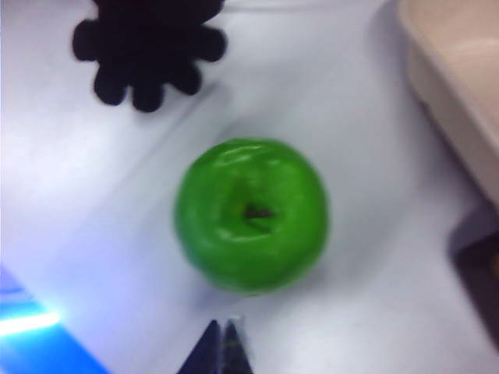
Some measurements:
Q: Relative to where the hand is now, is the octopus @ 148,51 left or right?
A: left
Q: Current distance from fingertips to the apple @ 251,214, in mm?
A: 74 mm
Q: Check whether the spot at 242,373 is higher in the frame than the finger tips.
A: no
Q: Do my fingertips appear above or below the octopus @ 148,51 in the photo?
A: below
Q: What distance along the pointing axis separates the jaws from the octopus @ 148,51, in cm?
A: 16.1 cm
